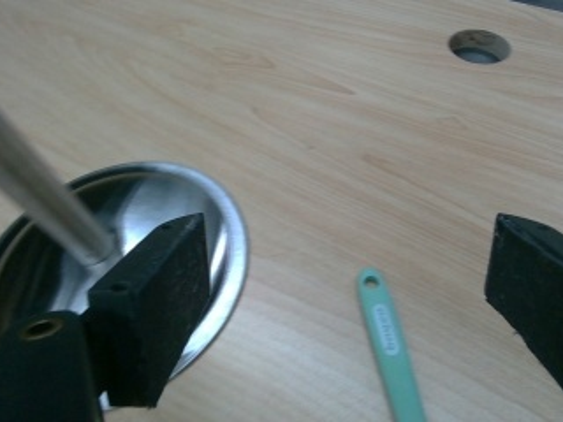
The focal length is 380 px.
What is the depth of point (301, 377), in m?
0.172
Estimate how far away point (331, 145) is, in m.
0.255
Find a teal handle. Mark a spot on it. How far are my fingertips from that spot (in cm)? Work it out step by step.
Where the fingertips would meet: pixel (346, 233), depth ~ 11.2 cm
Teal handle: pixel (380, 313), depth ~ 18.2 cm
Ahead = object depth - fingertip depth = 18.2 - 11.2 = 7.0 cm
Right of the fingertips ~ 2.2 cm
Down from the fingertips ~ 4.3 cm
Distance = sqrt(ahead**2 + right**2 + down**2) = sqrt(7.0**2 + 2.2**2 + 4.3**2) = 8.5 cm
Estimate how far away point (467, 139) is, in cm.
25.3
